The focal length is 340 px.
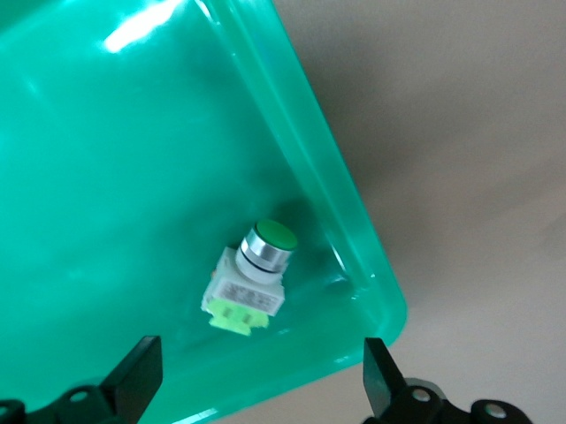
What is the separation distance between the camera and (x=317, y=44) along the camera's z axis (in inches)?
6.12

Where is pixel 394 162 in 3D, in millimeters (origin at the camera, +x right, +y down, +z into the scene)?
(59, -29, 186)

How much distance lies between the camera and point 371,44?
0.516 ft

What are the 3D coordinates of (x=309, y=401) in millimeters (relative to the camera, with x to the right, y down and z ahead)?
(19, 153, 281)

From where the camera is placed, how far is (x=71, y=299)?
210mm

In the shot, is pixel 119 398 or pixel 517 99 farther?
pixel 517 99

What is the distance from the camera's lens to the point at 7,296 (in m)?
0.20

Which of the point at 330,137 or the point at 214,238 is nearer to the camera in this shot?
the point at 330,137

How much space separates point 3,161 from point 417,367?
307 millimetres

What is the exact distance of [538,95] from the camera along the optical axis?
176 mm

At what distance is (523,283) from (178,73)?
0.26m

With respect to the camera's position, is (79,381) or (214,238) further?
(79,381)

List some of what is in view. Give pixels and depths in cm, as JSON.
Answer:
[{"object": "green button", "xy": [252, 274], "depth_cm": 18.0}, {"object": "green tray", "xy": [106, 177], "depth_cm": 17.7}]

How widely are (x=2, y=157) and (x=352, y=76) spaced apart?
17.6 centimetres

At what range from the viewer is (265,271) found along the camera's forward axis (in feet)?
0.59

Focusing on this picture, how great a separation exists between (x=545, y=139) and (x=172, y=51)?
7.86 inches

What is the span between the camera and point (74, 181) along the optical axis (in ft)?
0.58

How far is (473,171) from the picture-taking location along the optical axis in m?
0.19
